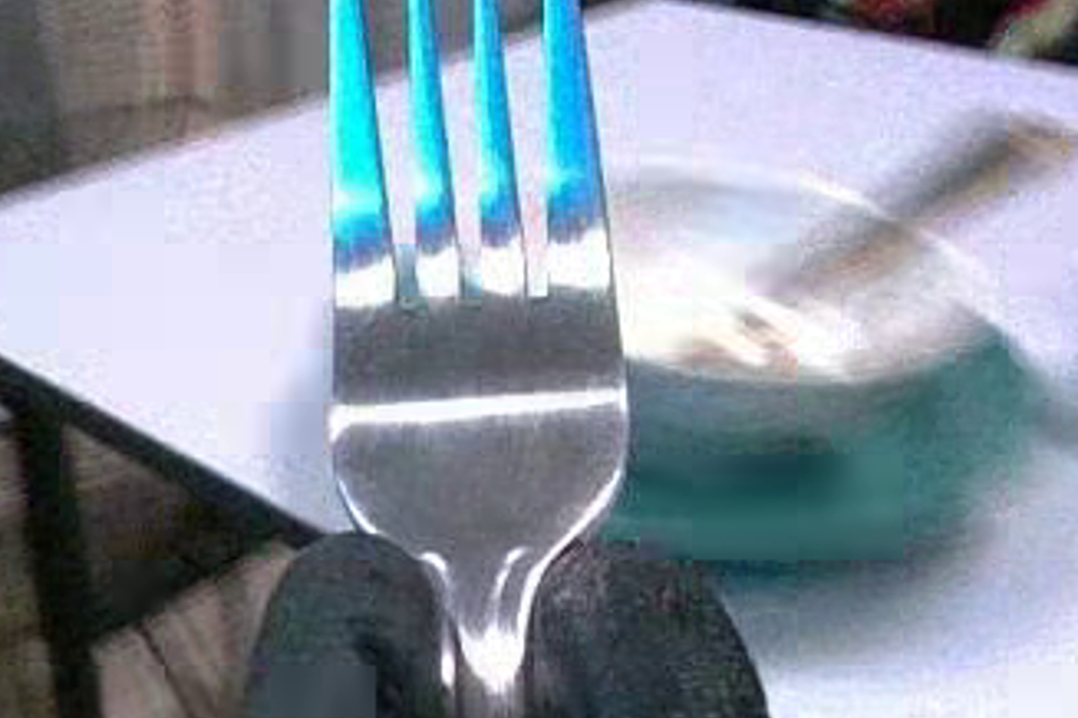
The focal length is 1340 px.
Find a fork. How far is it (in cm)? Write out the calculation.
Location: (476, 357)
Endpoints: (334, 396), (624, 396)
Apparent span = 624 − 334 = 290 px
Real span ≈ 2.6 cm
Distance = focal length × real span ÷ apparent span = 1340 × 2.6 ÷ 290 = 12.0 cm
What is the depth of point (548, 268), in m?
0.120
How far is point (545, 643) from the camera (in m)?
0.082
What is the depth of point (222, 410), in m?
0.475
